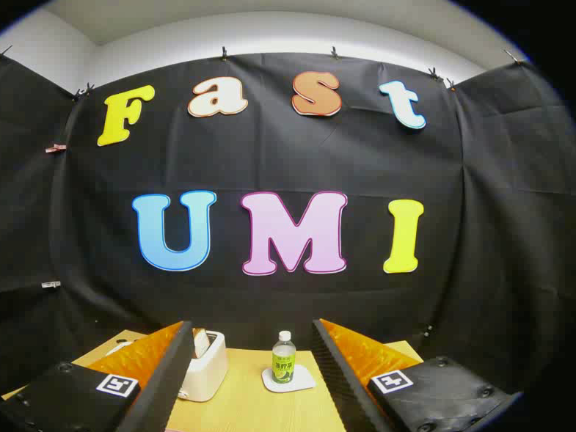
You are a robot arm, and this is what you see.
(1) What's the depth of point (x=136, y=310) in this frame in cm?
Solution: ~76.0 centimeters
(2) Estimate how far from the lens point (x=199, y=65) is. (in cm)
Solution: ~81.6 centimeters
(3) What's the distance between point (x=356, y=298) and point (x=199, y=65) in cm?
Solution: ~128.6 centimeters
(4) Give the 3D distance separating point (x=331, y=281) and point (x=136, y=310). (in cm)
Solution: ~78.6 centimeters
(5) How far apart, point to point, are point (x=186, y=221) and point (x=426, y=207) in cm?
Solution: ~92.0 centimeters
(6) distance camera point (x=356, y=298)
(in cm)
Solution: ~82.2 centimeters
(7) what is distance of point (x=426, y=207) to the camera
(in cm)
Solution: ~85.8 centimeters
